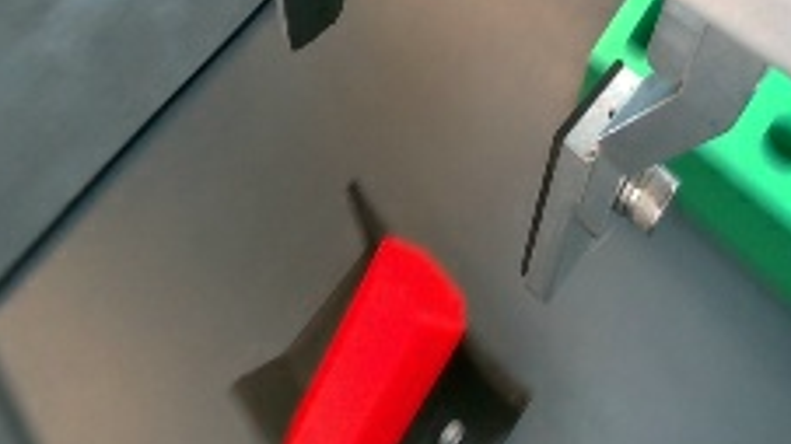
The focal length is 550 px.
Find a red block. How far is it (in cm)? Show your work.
Pixel: (404, 323)
Endpoints: (323, 359), (417, 405)
Span in the image = sqrt((417 - 323)^2 + (405 - 359)^2) = 105 px
True span: about 4.7 cm
Distance from the camera = focal length * true span / span in the image = 550 * 4.7 / 105 = 24.6 cm
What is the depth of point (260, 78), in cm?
39.8
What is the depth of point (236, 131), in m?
0.388
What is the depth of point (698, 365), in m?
0.309
